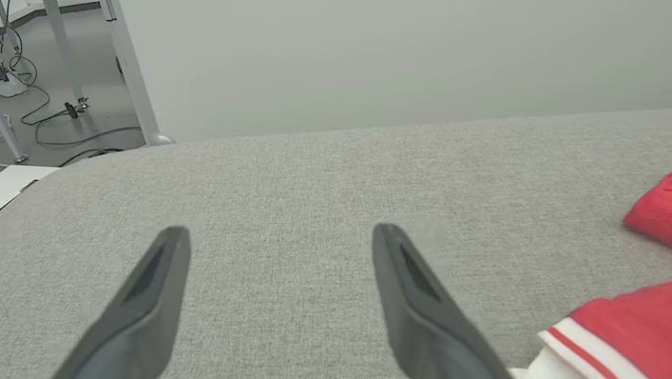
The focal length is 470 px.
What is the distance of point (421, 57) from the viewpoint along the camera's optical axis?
61.7 cm

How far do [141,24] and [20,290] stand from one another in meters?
0.45

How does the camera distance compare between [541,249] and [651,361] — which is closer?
[651,361]

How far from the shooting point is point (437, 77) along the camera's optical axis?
2.070 ft

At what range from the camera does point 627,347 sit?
0.609ft

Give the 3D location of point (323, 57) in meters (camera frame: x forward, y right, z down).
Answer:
(0.623, -0.018, -0.174)

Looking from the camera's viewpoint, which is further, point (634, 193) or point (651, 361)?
point (634, 193)

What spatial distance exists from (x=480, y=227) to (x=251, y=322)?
145 millimetres

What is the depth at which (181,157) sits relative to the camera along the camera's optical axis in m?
0.41

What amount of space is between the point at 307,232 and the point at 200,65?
43.2 centimetres

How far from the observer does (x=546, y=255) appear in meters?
0.27

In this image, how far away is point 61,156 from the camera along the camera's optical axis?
120.7 centimetres

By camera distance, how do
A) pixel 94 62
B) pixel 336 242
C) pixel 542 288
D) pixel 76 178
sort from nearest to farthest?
pixel 542 288 < pixel 336 242 < pixel 76 178 < pixel 94 62

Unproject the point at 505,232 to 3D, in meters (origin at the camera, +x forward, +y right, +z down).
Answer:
(0.284, 0.096, 0.025)

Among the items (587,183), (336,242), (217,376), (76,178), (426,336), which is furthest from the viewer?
(76,178)

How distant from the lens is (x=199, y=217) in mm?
315

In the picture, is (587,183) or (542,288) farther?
(587,183)

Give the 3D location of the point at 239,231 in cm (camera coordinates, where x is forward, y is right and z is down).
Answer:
(29.8, -6.4, 2.8)

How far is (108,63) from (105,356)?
6.930ft

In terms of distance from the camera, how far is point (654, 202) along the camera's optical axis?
265mm

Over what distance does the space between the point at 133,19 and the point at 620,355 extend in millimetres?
634

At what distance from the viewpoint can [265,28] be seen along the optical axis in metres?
0.60
